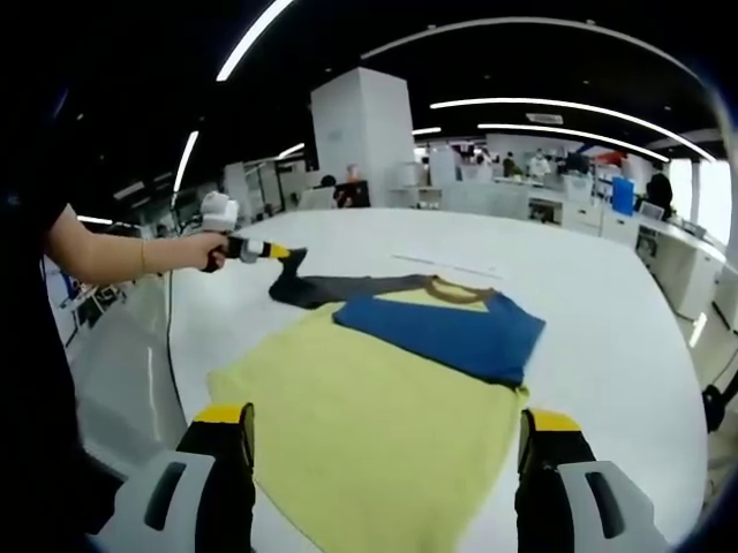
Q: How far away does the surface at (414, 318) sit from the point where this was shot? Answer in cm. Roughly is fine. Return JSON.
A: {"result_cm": 37}
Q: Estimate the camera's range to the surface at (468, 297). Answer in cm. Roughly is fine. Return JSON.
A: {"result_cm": 40}
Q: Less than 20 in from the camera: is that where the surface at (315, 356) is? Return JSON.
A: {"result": true}
